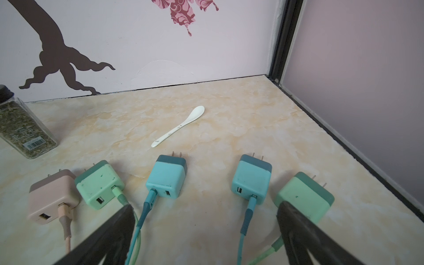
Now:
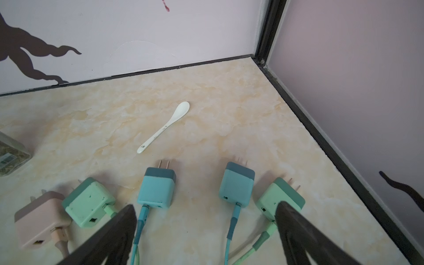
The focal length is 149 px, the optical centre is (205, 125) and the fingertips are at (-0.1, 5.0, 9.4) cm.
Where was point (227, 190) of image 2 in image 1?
[241, 180]
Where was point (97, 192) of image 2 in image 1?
[108, 172]
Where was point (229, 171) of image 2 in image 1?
[243, 163]
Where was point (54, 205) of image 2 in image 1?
[67, 181]
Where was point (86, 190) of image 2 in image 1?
[99, 170]
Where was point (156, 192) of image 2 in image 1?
[166, 177]
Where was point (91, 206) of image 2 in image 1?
[101, 184]
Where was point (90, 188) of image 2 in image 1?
[102, 169]
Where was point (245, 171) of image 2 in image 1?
[261, 163]
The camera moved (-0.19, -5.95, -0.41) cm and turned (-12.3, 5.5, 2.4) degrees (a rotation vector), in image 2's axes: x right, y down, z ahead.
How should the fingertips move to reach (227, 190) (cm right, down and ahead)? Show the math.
In image 1: (241, 180)
Lens distortion: small
Without the rotation = (241, 180) rotated by (12.3, -5.5, -2.4) degrees = (226, 144)
Shift in y = 144 - 190 = -46 px
Pixels from centre = 144 - 125 = 19 px
Depth = (focal length * move down - pixels from centre * move ahead) / shift = (149 * (-5.95) - 19 * (-0.41)) / (-46) = (-886.55 - (-7.79)) / (-46) = -878.76 / (-46) = 19.1 cm
Right of the camera: about 2.8 cm
Down from the camera: about 7.8 cm
Offset = (right, down, depth) - fingertips = (2.8, 7.8, 19.1) - (-0.1, 5.0, 9.4) = (2.9, 2.8, 9.7) cm
Would the fingertips close on that exact spot? no
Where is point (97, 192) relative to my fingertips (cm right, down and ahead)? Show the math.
In image 1: (108, 172)
Lens distortion: small
Without the rotation = (108, 172) rotated by (12.3, -5.5, -2.4) degrees = (93, 145)
Shift in y = 145 - 192 = -47 px
Pixels from centre = 145 - 125 = 20 px
Depth = (focal length * move down - pixels from centre * move ahead) / shift = (149 * (-5.95) - 20 * (-0.41)) / (-47) = (-886.55 - (-8.2)) / (-47) = -878.35 / (-47) = 18.7 cm
Right of the camera: about -13.7 cm
Down from the camera: about 7.9 cm
Offset = (right, down, depth) - fingertips = (-13.7, 7.9, 18.7) - (-0.1, 5.0, 9.4) = (-13.6, 2.9, 9.3) cm
Would the fingertips close on that exact spot? no
